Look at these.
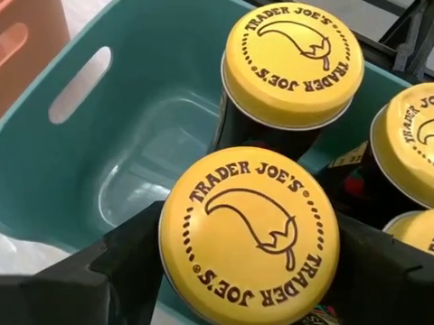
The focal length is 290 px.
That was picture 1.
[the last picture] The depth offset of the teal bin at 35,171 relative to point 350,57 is 0.031 metres.
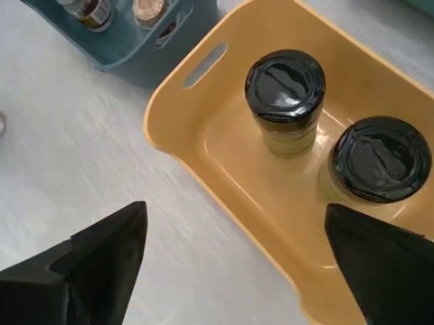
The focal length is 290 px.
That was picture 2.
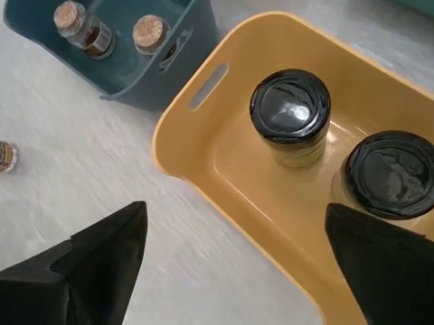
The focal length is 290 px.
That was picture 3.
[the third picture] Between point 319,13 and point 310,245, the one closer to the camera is point 310,245.
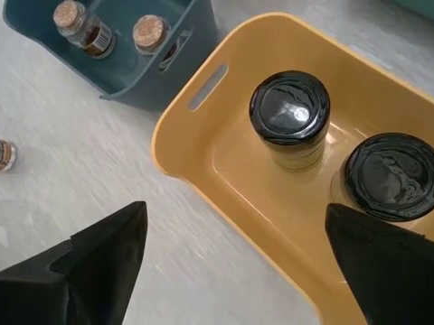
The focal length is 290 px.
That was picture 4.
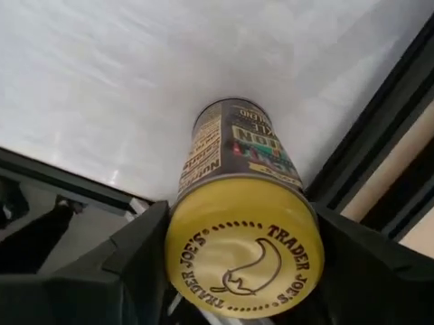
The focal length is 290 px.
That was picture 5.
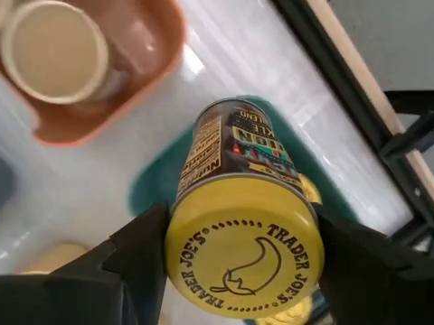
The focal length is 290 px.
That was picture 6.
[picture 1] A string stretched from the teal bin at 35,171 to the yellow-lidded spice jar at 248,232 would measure 0.109 metres.
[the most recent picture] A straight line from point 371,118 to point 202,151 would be 0.278 metres long.
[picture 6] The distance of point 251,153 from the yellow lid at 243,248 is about 0.033 metres.
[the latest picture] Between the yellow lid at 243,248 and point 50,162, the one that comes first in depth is the yellow lid at 243,248.
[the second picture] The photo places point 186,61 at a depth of 0.215 metres.
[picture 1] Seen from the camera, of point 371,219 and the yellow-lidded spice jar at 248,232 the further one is point 371,219.
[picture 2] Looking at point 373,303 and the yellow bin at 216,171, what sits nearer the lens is point 373,303.
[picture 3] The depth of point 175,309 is 0.272 metres.
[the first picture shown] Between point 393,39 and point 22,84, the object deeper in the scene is point 393,39.
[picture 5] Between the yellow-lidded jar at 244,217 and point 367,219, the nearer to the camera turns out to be the yellow-lidded jar at 244,217.
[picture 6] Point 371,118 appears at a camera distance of 0.324 metres.
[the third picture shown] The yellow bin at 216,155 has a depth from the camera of 0.275 metres.
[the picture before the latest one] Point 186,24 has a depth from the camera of 0.154 metres.
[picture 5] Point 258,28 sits 0.157 metres from the camera.
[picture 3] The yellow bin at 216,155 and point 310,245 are 0.112 metres apart.
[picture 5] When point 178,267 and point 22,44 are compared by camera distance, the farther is point 22,44.
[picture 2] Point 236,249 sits 0.259 metres from the camera.
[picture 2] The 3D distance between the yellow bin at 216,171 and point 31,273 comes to 0.212 metres.
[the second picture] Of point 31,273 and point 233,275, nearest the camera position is point 31,273.
